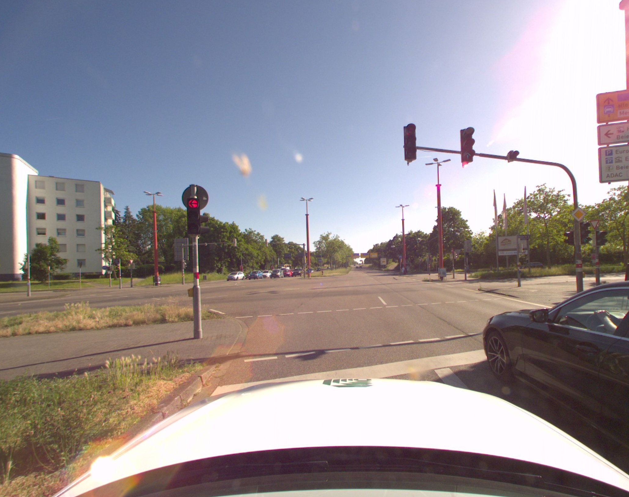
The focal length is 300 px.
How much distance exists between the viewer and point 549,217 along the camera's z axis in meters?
32.7

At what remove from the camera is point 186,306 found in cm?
1014

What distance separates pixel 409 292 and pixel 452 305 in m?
5.94

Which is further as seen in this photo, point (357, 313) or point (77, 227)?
point (77, 227)

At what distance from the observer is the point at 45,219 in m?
58.6

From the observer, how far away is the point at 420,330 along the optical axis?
6.97 meters

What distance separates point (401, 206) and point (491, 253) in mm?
26732

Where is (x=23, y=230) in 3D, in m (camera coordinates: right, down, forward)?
(-48.34, -2.73, 55.43)

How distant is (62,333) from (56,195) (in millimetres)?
65265

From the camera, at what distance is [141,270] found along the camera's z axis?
6049 cm

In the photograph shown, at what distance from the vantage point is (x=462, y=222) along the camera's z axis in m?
63.7

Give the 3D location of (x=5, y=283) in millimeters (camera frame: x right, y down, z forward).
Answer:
(-44584, 5271, 47943)

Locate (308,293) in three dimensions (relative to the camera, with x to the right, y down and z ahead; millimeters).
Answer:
(-273, 2711, 18162)

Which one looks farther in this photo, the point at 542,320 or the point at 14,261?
the point at 14,261

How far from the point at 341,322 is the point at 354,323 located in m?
0.40

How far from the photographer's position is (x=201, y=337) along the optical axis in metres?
7.07

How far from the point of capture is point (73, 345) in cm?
699

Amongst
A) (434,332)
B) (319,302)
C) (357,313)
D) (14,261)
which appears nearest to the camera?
(434,332)

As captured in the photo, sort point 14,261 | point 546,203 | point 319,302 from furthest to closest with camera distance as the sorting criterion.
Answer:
point 14,261 → point 546,203 → point 319,302

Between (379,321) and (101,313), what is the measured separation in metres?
8.87

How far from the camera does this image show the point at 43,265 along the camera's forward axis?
4647 centimetres

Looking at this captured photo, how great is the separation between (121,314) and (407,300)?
10.9 m

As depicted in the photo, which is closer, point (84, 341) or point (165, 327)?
point (84, 341)
